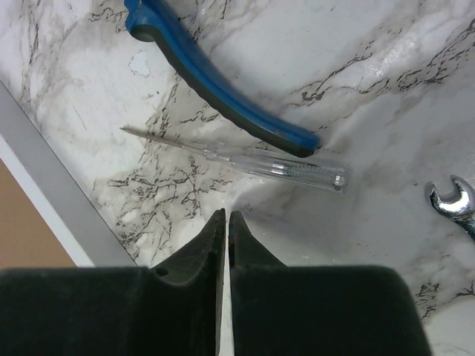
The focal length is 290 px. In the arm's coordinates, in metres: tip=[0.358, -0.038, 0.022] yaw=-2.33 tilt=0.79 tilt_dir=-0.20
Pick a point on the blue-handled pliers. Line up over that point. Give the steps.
Blue-handled pliers: at (214, 81)
Where the gripper would land: (236, 213)
Error right in the image ≈ 0.002 m
Error up in the image ≈ 0.065 m
Image right, in the arm's axes = (cos(yaw), sin(yaw)) = (cos(-2.33), sin(-2.33)) = (-0.688, -0.725)
Image up, in the arm's axes = (-sin(yaw), cos(yaw)) = (0.725, -0.688)
Move = error right · image right + error up · image up = 0.002 · (-0.688, -0.725) + 0.065 · (0.725, -0.688) = (0.046, -0.046) m
Goal = tip + move = (0.358, -0.038) + (0.046, -0.046) = (0.404, -0.084) m
Distance to move = √(0.046² + (-0.046)²) = 0.065 m
Already lined up (within 0.02 m)? 0.065 ≥ 0.02, so no
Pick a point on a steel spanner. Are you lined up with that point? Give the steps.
Steel spanner: at (452, 204)
Where the gripper would land: (236, 213)
Error right in the image ≈ 0.094 m
Error up in the image ≈ 0.017 m
Image right, in the arm's axes = (cos(yaw), sin(yaw)) = (cos(-2.33), sin(-2.33)) = (-0.688, -0.725)
Image up, in the arm's axes = (-sin(yaw), cos(yaw)) = (0.725, -0.688)
Move = error right · image right + error up · image up = 0.094 · (-0.688, -0.725) + 0.017 · (0.725, -0.688) = (-0.052, -0.080) m
Goal = tip + move = (0.358, -0.038) + (-0.052, -0.080) = (0.306, -0.118) m
Distance to move = √((-0.052)² + (-0.080)²) = 0.095 m
Lined up (within 0.02 m)? 0.095 ≥ 0.02, so no
